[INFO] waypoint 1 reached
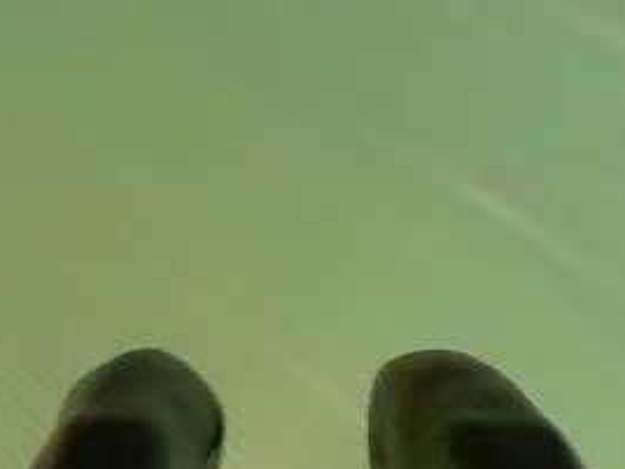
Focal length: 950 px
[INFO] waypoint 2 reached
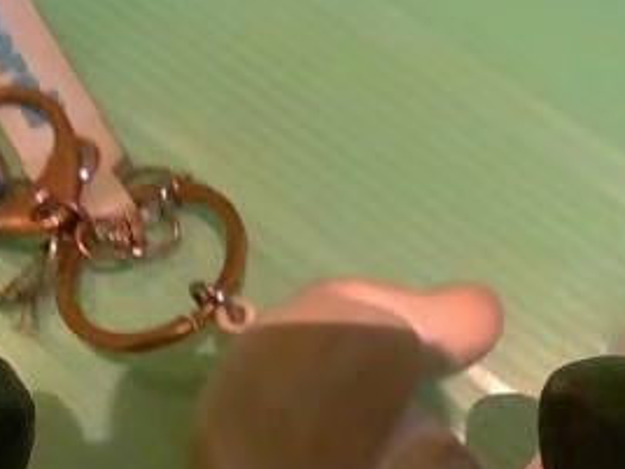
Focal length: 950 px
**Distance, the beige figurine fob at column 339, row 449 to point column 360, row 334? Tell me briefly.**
Just about 1.5 cm.

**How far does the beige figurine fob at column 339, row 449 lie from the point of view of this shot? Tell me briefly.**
Its depth is about 12.3 cm.

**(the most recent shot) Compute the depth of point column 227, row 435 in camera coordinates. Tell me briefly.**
Roughly 12.2 cm.

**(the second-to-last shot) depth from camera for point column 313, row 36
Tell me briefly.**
23.3 cm, roughly.

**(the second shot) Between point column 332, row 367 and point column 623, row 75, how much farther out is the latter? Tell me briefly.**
About 5.7 cm further away.

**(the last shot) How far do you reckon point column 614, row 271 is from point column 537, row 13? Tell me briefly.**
Approximately 5.3 cm.

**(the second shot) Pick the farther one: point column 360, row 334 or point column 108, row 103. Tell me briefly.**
Point column 108, row 103 lies farther out.

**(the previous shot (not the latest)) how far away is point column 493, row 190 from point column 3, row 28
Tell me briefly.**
Best guess: 14.1 cm.

